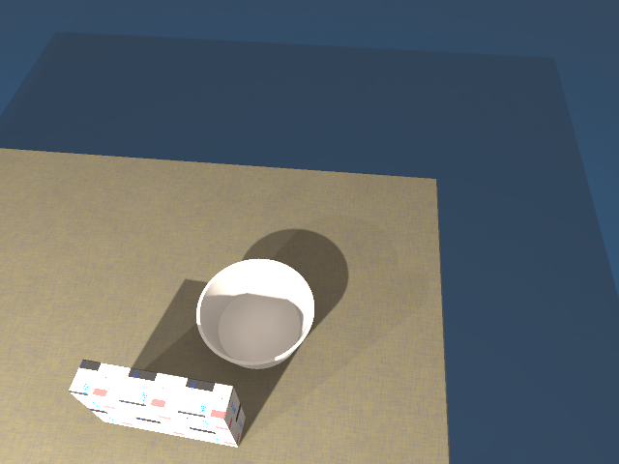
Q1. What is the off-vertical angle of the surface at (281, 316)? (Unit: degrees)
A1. around 90°

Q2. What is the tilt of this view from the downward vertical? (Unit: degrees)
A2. around 35°

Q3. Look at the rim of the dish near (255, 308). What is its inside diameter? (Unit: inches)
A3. around 5 inches

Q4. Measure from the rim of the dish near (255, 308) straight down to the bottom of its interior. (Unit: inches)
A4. around 2 inches

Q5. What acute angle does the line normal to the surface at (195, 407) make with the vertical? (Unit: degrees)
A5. around 0°

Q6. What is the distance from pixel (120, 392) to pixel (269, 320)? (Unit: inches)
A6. around 8 inches

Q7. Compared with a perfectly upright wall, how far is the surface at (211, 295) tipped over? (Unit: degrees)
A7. around 16°

